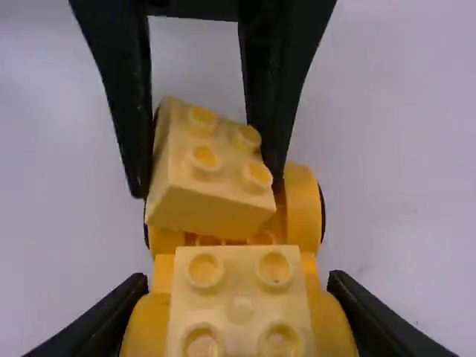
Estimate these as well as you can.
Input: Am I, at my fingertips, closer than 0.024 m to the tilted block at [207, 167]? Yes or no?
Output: no
